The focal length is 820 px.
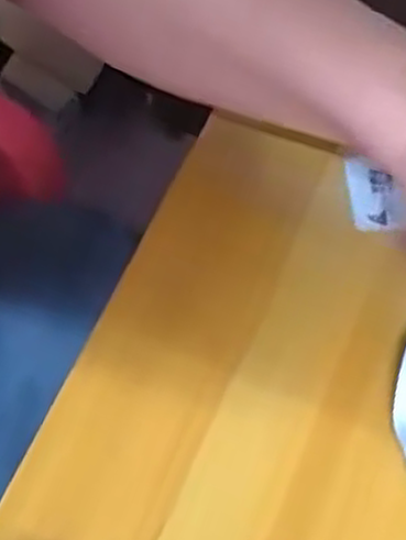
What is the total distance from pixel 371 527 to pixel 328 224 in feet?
0.563

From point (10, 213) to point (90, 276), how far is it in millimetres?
65

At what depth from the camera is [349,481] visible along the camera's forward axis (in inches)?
15.08

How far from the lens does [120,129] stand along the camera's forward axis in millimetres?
1080

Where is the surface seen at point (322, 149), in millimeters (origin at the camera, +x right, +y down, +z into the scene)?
(68, -68, 490)

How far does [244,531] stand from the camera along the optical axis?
14.60 inches

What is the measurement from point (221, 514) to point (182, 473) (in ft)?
0.090

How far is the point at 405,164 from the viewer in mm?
351

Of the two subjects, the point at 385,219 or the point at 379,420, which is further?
the point at 385,219

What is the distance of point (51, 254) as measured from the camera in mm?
501

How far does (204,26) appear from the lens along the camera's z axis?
0.378 metres

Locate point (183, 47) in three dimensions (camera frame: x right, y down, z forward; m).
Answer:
(-0.010, -0.099, 0.387)

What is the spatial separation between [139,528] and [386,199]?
228 millimetres

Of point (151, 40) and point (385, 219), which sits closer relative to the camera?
point (151, 40)

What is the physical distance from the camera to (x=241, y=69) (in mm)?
379

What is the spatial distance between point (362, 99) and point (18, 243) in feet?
0.779

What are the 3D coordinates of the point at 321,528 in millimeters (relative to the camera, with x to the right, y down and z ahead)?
(55, 120, 373)

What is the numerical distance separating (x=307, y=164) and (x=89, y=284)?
0.476ft

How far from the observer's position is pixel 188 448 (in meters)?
0.393

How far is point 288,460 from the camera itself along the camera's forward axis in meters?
0.389

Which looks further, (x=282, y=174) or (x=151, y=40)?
(x=282, y=174)
